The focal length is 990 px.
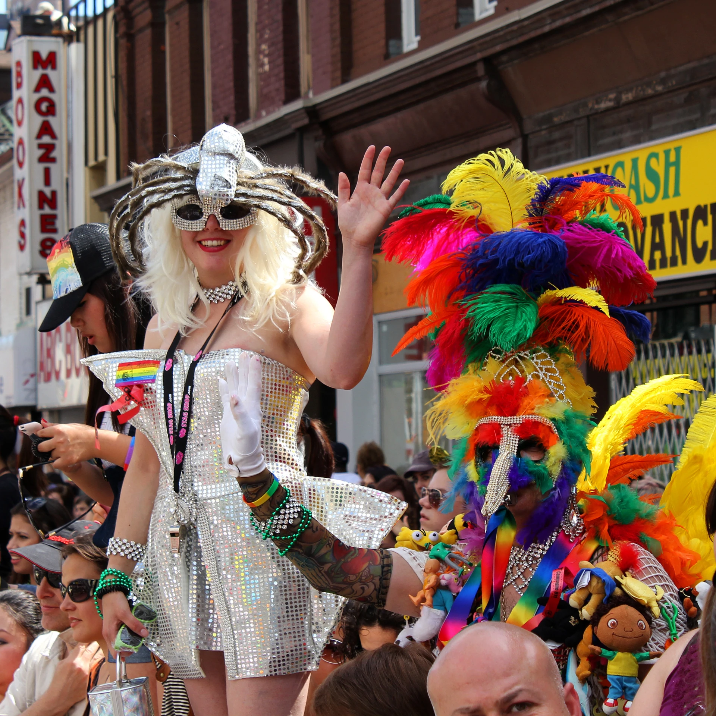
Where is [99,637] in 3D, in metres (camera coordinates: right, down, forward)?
(-0.88, 0.95, 3.35)

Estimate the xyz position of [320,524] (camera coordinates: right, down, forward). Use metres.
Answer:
(-0.08, 0.35, 2.09)

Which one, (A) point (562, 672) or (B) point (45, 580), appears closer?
(A) point (562, 672)

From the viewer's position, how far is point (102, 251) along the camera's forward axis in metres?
2.98

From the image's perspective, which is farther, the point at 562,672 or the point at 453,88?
the point at 453,88

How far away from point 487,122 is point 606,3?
5.78 feet

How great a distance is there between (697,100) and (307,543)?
5394mm

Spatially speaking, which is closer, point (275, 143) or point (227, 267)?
point (227, 267)

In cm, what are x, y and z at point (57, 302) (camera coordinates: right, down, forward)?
(-89, -16, 294)

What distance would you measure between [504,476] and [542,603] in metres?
0.32

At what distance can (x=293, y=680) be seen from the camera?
6.97ft

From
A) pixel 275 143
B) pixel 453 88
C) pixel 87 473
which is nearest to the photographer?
pixel 87 473

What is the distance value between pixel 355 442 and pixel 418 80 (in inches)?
147

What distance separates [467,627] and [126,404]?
0.98 metres

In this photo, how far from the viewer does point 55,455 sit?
8.88 feet

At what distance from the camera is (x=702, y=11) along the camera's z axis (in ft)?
20.5

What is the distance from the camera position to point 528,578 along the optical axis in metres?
2.47

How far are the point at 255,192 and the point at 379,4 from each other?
770 cm

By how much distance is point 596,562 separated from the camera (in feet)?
7.98

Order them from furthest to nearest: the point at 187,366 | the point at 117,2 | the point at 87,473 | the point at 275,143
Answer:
the point at 117,2, the point at 275,143, the point at 87,473, the point at 187,366

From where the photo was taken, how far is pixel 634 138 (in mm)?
6879

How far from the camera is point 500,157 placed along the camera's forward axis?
2719 mm

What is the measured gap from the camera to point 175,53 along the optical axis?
42.5ft
